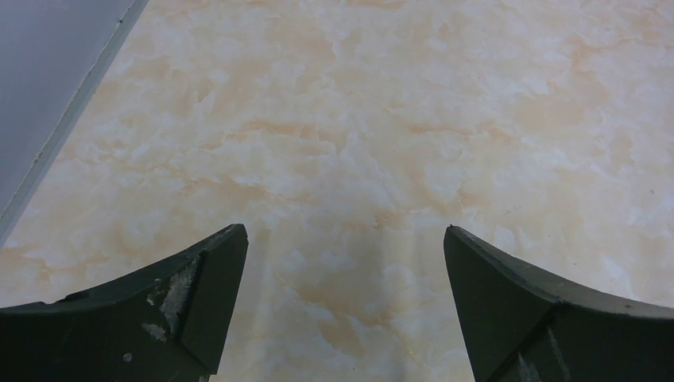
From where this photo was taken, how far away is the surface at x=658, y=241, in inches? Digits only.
8.2
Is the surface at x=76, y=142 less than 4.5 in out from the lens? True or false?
False.
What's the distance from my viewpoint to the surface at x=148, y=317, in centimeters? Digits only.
7.7
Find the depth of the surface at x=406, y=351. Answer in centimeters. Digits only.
18.3
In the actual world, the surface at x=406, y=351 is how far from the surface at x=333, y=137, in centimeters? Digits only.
14.1
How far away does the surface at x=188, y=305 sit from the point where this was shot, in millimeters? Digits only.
97
